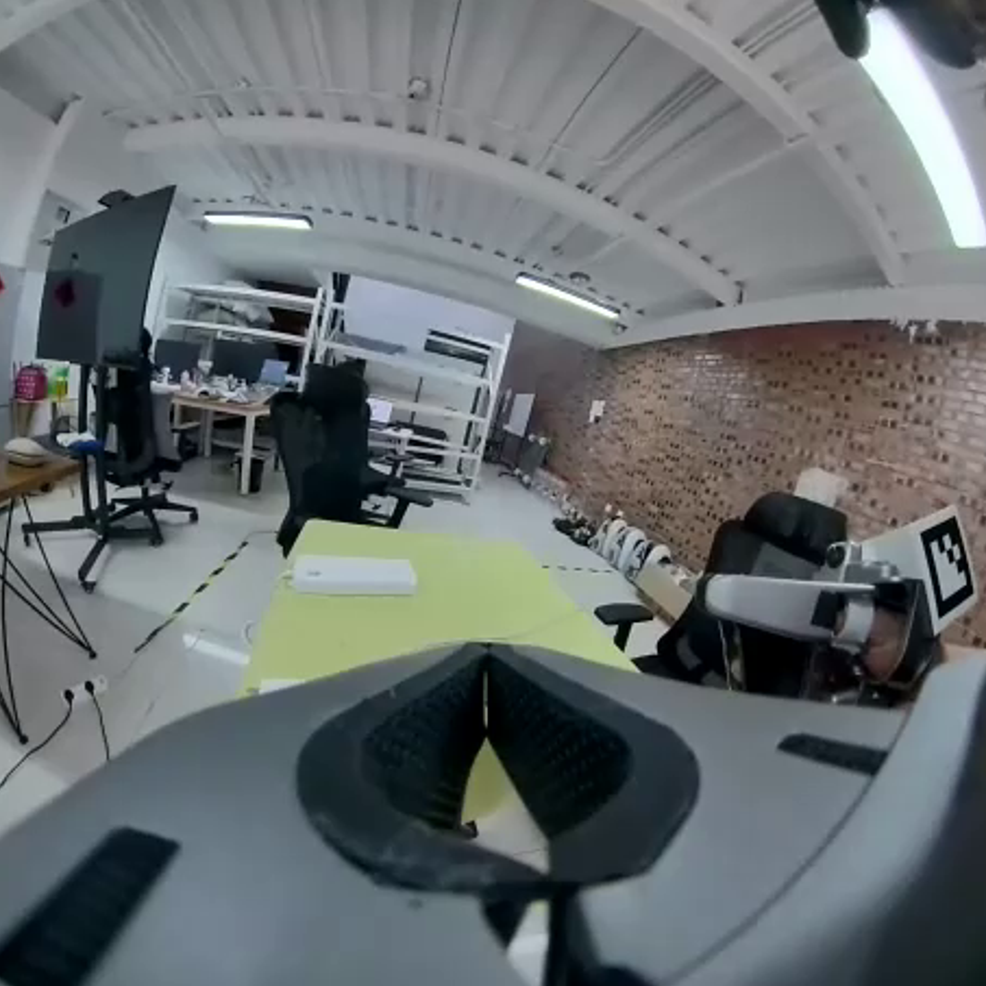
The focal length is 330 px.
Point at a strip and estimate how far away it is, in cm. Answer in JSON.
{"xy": [355, 575], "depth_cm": 55.0}
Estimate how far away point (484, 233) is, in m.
2.844
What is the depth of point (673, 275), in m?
2.562
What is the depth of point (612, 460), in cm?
376.4
